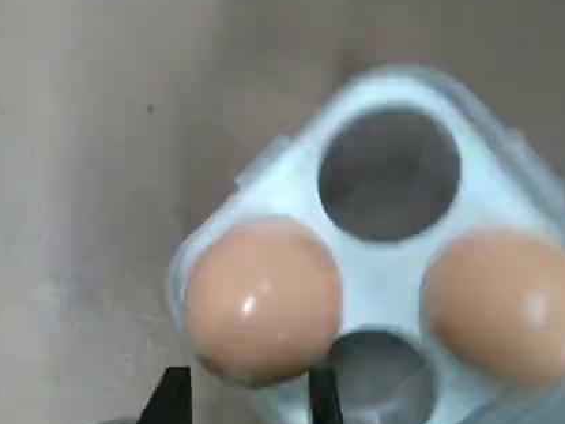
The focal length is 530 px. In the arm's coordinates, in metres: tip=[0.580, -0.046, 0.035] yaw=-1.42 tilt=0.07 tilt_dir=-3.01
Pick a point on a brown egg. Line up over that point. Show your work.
Brown egg: at (512, 304)
Going straight down, the gripper lands at: (259, 349)
Offset right in the image: about 0.065 m
Offset up in the image: about 0.039 m
Image right, in the arm's axes = (cos(yaw), sin(yaw)) = (cos(-1.42), sin(-1.42)) = (0.150, -0.989)
Image up, in the arm's axes = (-sin(yaw), cos(yaw)) = (0.989, 0.150)
Move = offset right * image right + offset up * image up = 0.065 * (0.150, -0.989) + 0.039 * (0.989, 0.150) = (0.048, -0.058) m
Goal = tip + move = (0.580, -0.046) + (0.048, -0.058) = (0.628, -0.104) m
Length of the move = sqrt(0.048^2 + (-0.058)^2) = 0.075 m
Already lined up (within 0.02 m)? 0.075 >= 0.02, so no
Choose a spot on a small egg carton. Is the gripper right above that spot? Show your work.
Small egg carton: at (403, 168)
Going straight down, the gripper lands at: (259, 349)
Offset right in the image: about 0.050 m
Offset up in the image: about 0.066 m
Image right, in the arm's axes = (cos(yaw), sin(yaw)) = (cos(-1.42), sin(-1.42)) = (0.150, -0.989)
Image up, in the arm's axes = (-sin(yaw), cos(yaw)) = (0.989, 0.150)
Move = offset right * image right + offset up * image up = 0.050 * (0.150, -0.989) + 0.066 * (0.989, 0.150) = (0.073, -0.040) m
Goal = tip + move = (0.580, -0.046) + (0.073, -0.040) = (0.653, -0.086) m
Length of the move = sqrt(0.073^2 + (-0.040)^2) = 0.083 m
Lined up (within 0.02 m)? 0.083 >= 0.02, so no
